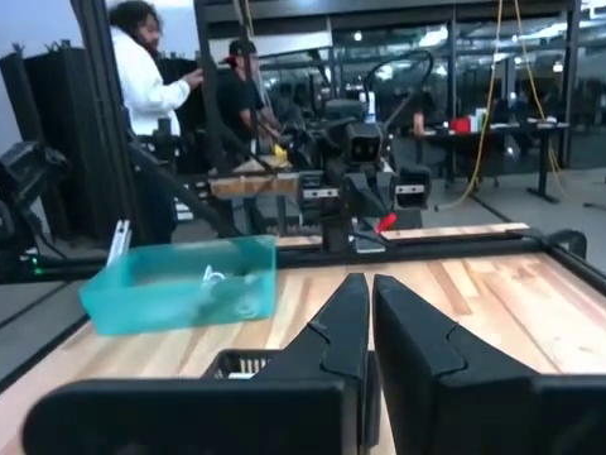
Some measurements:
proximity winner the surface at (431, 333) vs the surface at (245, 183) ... The surface at (431, 333).
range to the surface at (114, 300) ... 0.54 m.
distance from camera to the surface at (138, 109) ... 1.92 m.
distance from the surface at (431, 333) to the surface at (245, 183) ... 1.71 m.
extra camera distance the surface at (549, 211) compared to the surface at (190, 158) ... 1.41 m.
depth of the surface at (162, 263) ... 0.72 m.
